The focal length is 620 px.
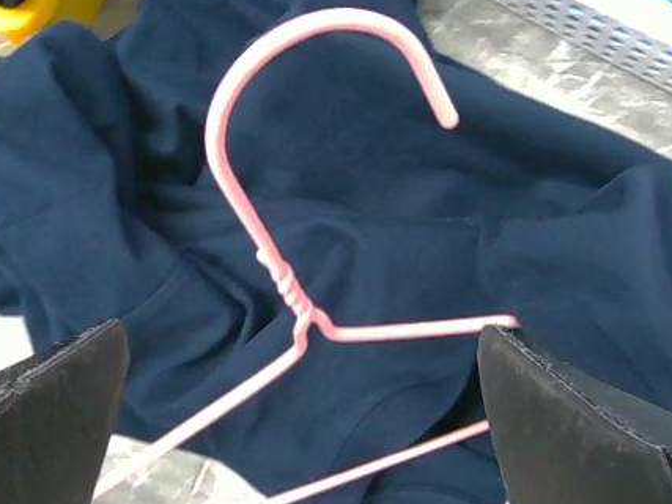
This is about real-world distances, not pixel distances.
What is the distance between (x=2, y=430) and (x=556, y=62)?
330 mm

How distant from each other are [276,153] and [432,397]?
5.62 inches

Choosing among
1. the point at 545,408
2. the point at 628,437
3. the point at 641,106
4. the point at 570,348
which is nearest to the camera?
the point at 628,437

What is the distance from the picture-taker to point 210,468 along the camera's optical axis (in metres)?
0.339

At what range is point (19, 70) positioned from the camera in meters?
0.284

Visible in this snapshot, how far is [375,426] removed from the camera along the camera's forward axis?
0.934ft

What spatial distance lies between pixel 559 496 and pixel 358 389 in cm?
19.7

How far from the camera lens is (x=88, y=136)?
0.296 m

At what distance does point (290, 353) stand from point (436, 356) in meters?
0.066

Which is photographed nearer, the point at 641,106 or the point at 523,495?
the point at 523,495

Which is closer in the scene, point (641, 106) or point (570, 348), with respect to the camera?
point (570, 348)

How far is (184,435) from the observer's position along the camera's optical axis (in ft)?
0.971

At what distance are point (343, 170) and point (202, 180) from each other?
84 mm

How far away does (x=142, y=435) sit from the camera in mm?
323

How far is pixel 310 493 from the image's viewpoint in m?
0.287

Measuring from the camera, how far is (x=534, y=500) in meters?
0.111

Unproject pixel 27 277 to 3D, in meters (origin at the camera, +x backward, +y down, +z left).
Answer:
(-0.302, 0.013, 0.153)

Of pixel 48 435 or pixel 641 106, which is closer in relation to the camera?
pixel 48 435

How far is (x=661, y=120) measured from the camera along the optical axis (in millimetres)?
326

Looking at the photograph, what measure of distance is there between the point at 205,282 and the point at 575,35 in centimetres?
22.5

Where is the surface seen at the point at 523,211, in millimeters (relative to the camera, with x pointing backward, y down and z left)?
(-309, -20, -93)

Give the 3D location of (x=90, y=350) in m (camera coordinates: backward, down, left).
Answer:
(-0.128, 0.021, 0.051)

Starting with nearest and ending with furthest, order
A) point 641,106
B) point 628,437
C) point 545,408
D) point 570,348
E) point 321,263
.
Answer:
point 628,437
point 545,408
point 570,348
point 321,263
point 641,106
